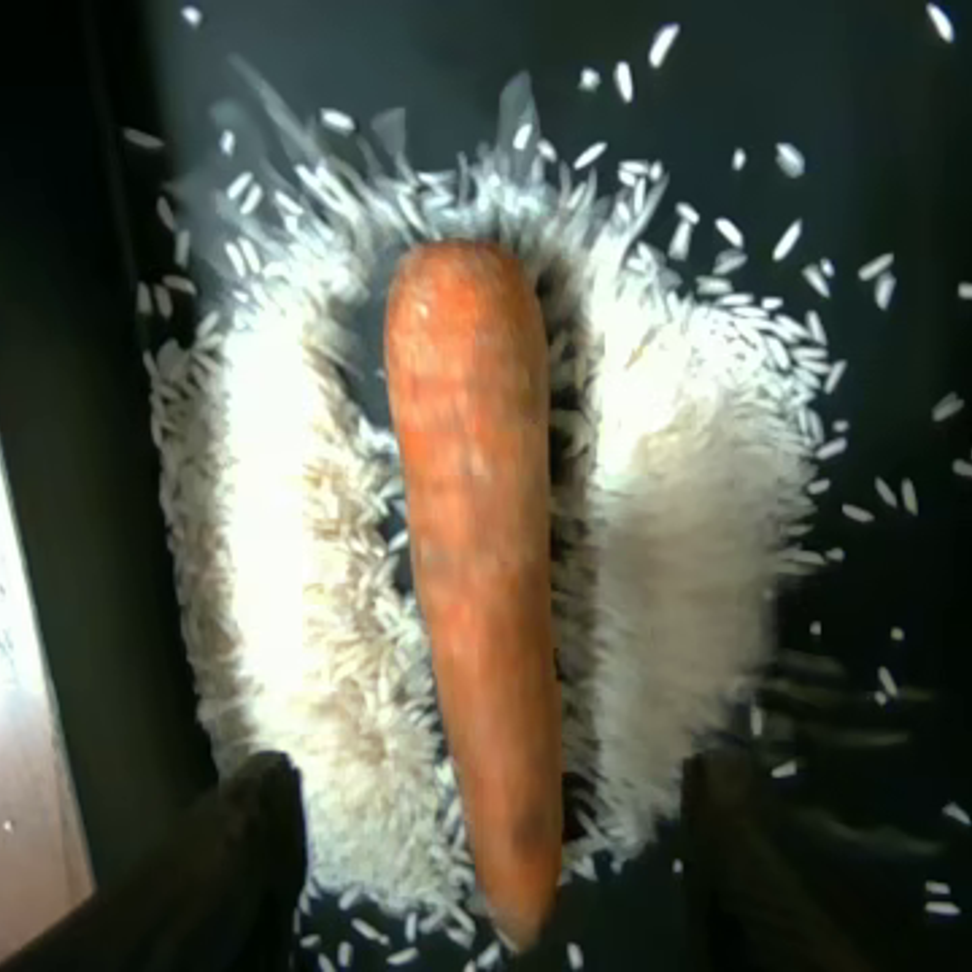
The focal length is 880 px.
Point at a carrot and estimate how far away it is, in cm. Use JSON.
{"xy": [465, 336], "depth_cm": 14.5}
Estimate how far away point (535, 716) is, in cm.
16.7
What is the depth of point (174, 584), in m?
0.176
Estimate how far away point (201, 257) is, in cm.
16.6
